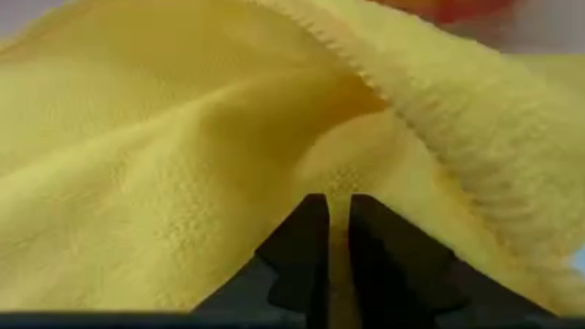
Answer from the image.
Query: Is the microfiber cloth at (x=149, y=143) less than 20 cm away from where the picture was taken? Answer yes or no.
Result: yes
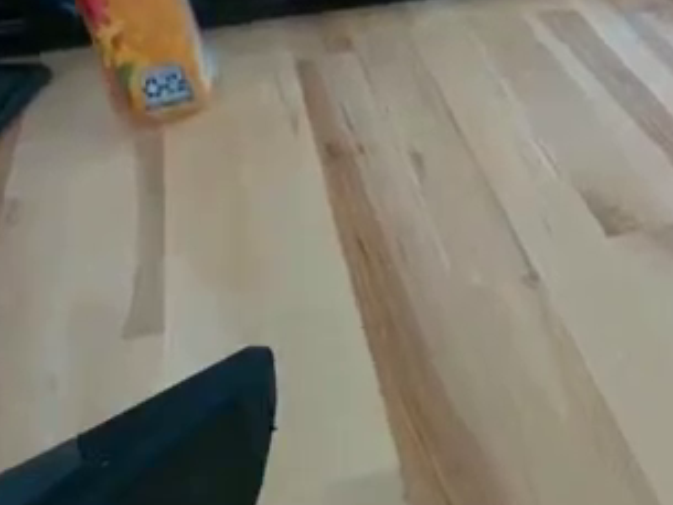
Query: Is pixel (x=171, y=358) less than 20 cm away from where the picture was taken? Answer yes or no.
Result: no
